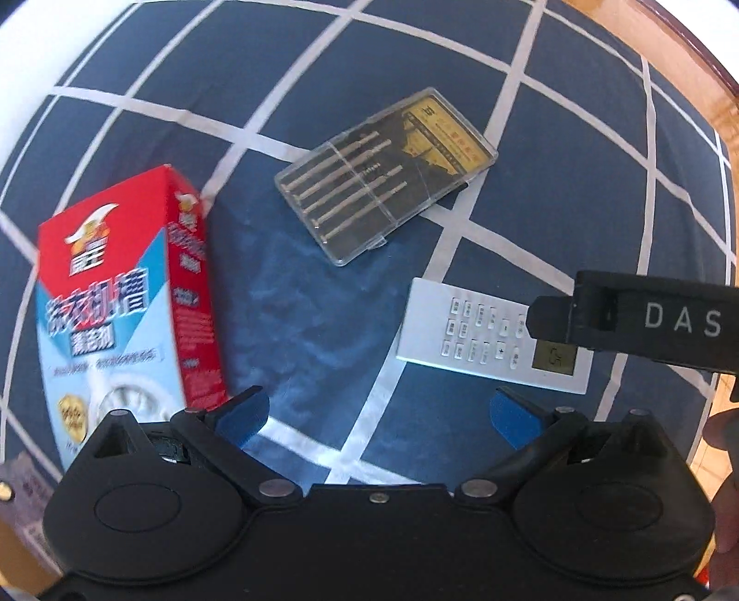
Estimate the distance from the camera to the blue checked cloth at x=323, y=323.
Options: 12.7 centimetres | 18.9 centimetres
=> 18.9 centimetres
What distance is there between the small screen at x=554, y=358 and the blue checked cloth at x=323, y=323?
Options: 7.7 centimetres | 22.5 centimetres | 4.5 centimetres | 13.2 centimetres
=> 13.2 centimetres
Compute the norm of the vector from the surface at x=491, y=476 to the surface at x=588, y=57.
Options: 19.6 centimetres | 38.8 centimetres
=> 38.8 centimetres
